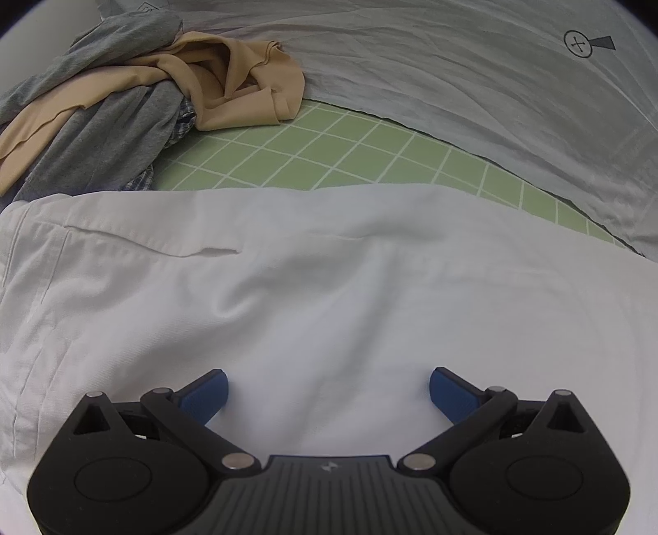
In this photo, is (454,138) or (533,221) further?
(454,138)

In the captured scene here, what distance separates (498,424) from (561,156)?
0.292 metres

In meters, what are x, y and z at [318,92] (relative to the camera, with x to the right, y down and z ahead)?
(-0.011, -0.243, 0.301)

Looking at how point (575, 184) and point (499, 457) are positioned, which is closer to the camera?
point (499, 457)

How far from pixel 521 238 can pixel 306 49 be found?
32.7cm

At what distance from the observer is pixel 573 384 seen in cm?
14.3

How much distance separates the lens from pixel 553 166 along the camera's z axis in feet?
0.725

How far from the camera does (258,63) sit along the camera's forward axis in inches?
11.54

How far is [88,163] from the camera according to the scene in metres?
0.165

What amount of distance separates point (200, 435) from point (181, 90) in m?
0.319

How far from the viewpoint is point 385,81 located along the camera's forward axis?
269mm

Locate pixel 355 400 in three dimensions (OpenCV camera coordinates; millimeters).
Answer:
(13, 48, 143)

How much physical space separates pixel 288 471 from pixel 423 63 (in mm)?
352

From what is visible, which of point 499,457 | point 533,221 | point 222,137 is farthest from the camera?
point 222,137

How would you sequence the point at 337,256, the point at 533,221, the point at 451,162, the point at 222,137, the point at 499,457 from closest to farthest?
1. the point at 499,457
2. the point at 337,256
3. the point at 533,221
4. the point at 451,162
5. the point at 222,137

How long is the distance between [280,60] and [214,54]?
3.38 inches

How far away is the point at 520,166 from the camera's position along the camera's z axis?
23.4 cm

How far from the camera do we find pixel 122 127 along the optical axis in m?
0.186

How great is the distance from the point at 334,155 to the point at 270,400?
0.204 m

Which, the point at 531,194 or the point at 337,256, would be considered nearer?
the point at 337,256

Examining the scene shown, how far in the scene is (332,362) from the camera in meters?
0.149

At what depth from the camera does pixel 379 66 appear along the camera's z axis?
0.263 metres

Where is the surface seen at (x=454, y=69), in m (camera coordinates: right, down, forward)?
(0.128, -0.233, 0.226)
